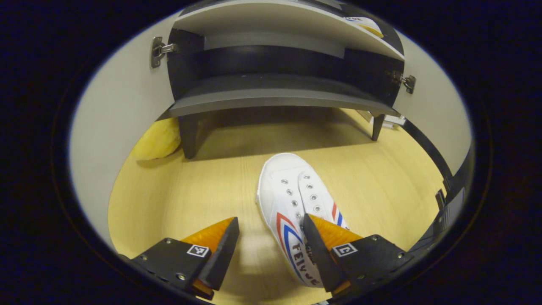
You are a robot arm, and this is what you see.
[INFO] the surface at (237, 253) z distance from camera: 0.107 m
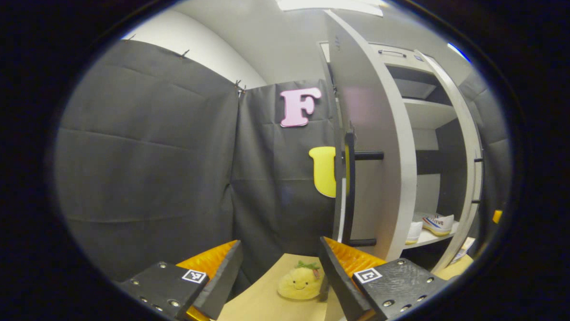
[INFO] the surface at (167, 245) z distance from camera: 0.429 m
